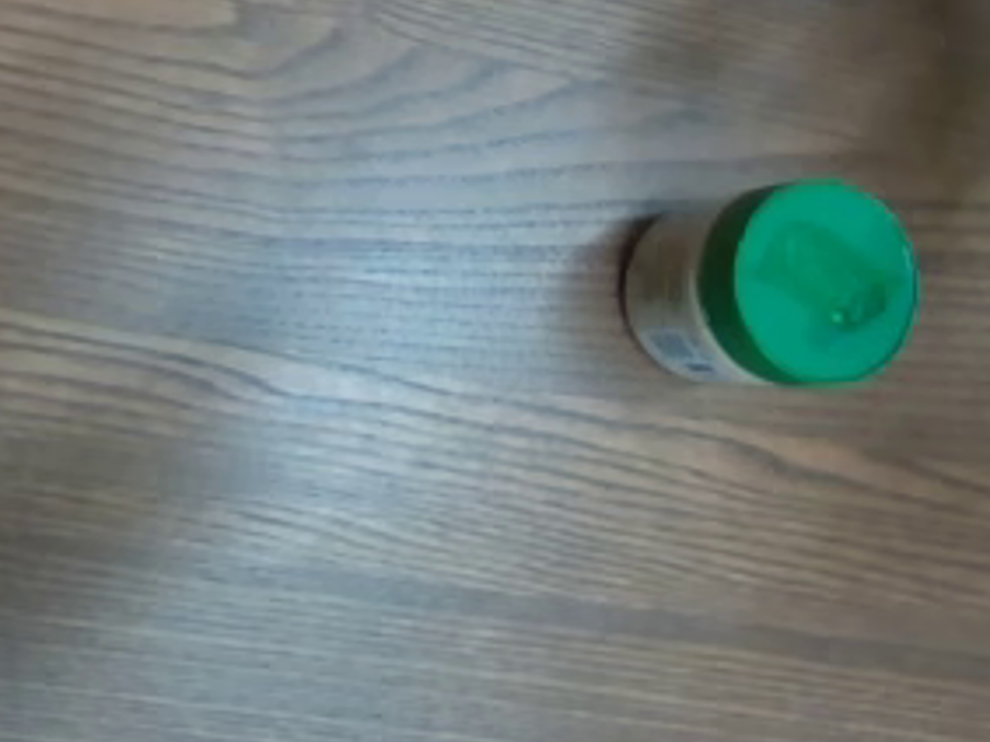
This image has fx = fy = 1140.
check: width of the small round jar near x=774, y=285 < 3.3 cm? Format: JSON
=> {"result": false}
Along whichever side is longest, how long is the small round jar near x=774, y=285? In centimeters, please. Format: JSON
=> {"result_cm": 10.3}
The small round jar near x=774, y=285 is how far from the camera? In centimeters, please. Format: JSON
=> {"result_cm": 35.2}
